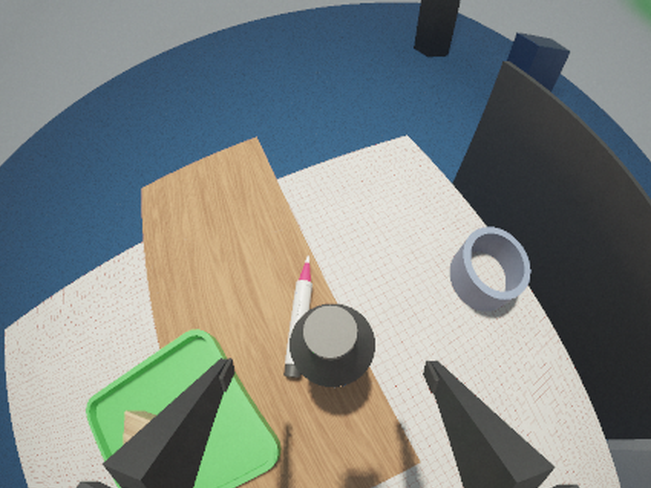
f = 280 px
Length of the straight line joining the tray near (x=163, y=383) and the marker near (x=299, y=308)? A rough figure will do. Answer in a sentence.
The distance separating the tray near (x=163, y=383) and the marker near (x=299, y=308) is roughly 198 mm.

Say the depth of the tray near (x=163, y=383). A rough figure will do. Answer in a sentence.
The camera is separated from the tray near (x=163, y=383) by 278 mm.

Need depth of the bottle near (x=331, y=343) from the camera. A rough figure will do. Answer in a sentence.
Looking through the camera, the bottle near (x=331, y=343) is about 149 mm away.

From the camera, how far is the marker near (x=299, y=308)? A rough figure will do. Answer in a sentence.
Along the camera's viewing axis, the marker near (x=299, y=308) is 304 mm out.

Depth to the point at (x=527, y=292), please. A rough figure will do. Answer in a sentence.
The depth of the point at (x=527, y=292) is 314 mm.

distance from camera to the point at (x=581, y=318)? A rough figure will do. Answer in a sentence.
Along the camera's viewing axis, the point at (x=581, y=318) is 421 mm out.

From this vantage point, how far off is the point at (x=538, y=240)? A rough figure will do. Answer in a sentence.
The point at (x=538, y=240) lies at roughly 498 mm from the camera.

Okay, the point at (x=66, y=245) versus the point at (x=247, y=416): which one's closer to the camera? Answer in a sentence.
When the point at (x=66, y=245) and the point at (x=247, y=416) are compared by distance to the camera, the closer is the point at (x=247, y=416).

